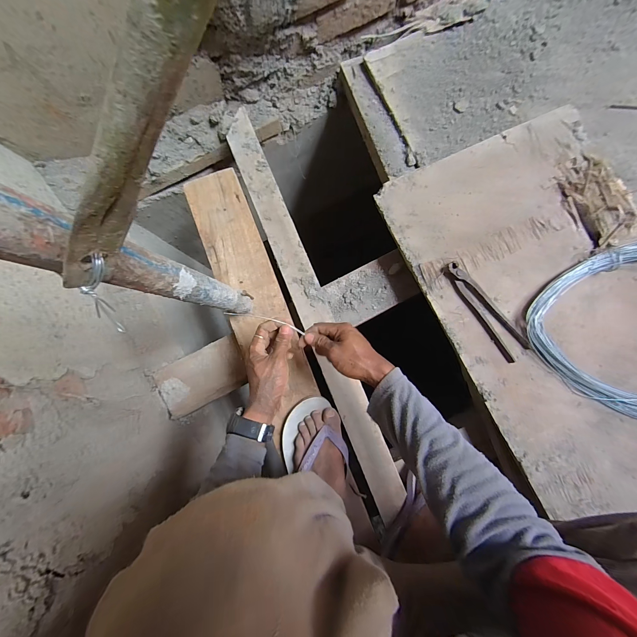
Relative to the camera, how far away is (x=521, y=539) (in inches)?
10.40

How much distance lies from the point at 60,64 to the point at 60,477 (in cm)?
63.0

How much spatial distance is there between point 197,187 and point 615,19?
1016 mm

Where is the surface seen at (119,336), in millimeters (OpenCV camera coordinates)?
(-402, 37, 555)

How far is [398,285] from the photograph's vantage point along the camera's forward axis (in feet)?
2.004

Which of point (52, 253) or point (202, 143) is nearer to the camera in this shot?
point (52, 253)

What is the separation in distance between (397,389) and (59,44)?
2.378 ft

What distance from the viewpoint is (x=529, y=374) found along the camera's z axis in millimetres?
520

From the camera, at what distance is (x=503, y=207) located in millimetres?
560

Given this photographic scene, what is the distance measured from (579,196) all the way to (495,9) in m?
0.489

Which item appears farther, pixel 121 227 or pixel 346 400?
pixel 346 400

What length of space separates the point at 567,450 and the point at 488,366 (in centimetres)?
20.3

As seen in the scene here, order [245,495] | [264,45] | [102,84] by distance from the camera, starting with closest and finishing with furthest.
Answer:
[245,495] < [102,84] < [264,45]

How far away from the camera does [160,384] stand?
0.580m

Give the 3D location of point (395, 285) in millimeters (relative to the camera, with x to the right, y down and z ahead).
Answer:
(173, -74, 612)

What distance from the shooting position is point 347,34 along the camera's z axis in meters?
0.638

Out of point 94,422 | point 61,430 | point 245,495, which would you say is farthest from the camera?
point 94,422

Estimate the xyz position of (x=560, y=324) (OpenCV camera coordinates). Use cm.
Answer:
(47.2, 1.1, 53.7)

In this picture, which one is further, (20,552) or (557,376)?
(557,376)

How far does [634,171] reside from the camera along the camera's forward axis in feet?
1.913

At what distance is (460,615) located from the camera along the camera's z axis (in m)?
0.290

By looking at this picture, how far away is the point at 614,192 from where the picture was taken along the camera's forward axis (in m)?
0.528

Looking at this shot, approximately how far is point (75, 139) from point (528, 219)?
3.079 ft
